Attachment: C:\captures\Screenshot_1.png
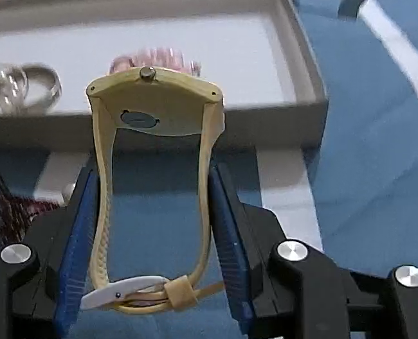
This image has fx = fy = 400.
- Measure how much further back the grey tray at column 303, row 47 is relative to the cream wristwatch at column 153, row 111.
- 130 millimeters
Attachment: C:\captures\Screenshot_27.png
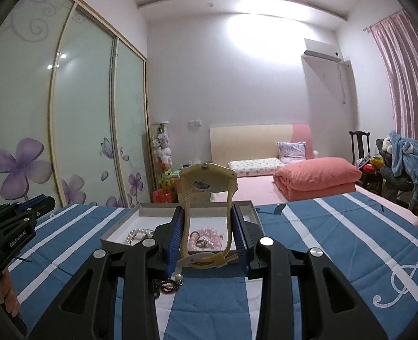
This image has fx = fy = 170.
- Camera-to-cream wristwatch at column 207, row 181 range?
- 138 millimeters
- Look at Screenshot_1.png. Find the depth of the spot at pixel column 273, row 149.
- 238 millimeters
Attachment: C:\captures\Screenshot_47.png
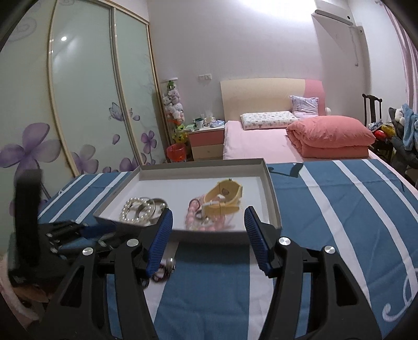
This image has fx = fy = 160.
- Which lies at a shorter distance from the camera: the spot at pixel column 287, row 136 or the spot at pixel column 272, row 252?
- The spot at pixel column 272, row 252
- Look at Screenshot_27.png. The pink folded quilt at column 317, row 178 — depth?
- 1032 millimeters
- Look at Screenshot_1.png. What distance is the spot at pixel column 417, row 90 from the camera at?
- 269 millimeters
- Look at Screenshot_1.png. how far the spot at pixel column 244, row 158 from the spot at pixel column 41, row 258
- 168 millimeters
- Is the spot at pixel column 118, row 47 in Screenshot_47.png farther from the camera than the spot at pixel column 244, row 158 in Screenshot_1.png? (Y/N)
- Y
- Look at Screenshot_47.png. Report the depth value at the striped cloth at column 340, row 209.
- 208 millimeters
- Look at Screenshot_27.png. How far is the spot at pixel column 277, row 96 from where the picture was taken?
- 2108 millimeters
